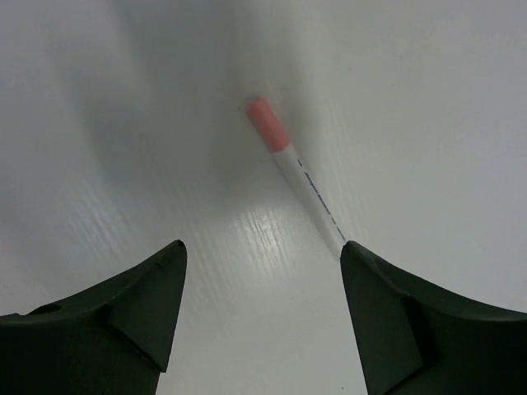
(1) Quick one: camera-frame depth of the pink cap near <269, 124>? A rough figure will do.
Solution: Estimated at 7 in.
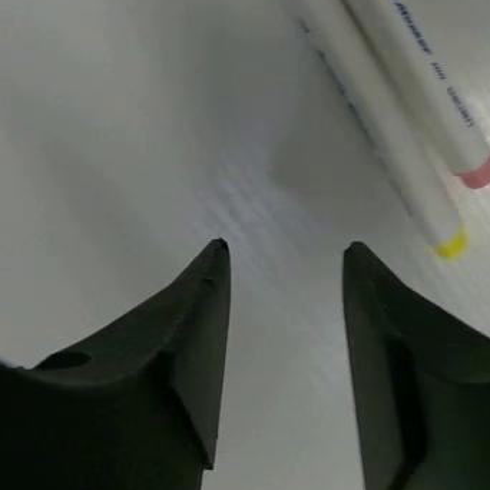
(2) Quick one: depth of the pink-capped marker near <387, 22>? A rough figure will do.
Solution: Estimated at 6 in.
